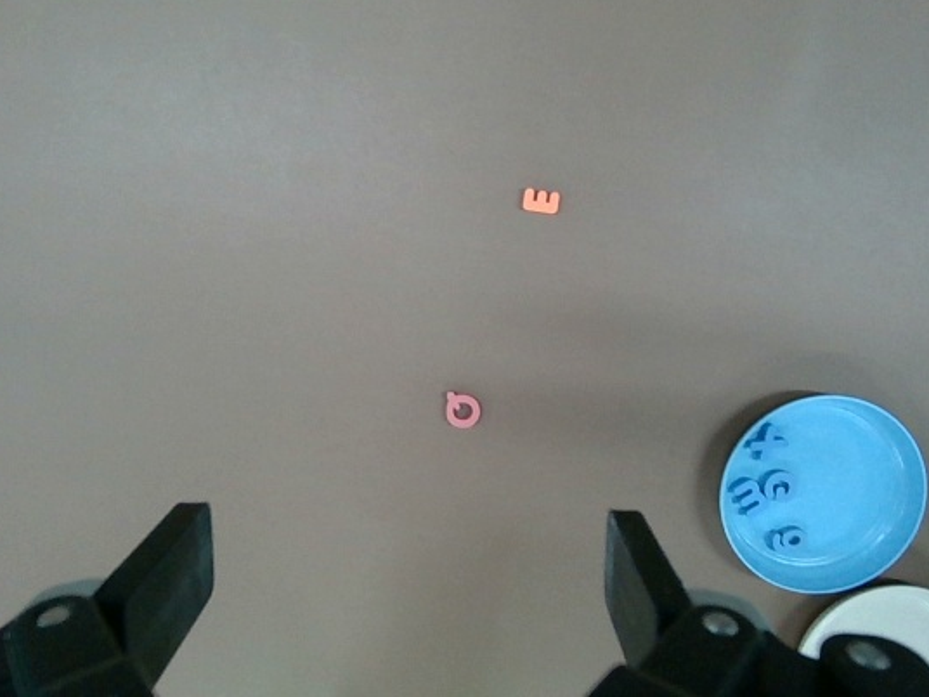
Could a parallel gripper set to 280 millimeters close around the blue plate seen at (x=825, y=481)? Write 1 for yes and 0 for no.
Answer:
1
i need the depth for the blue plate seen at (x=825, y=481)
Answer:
66 centimeters
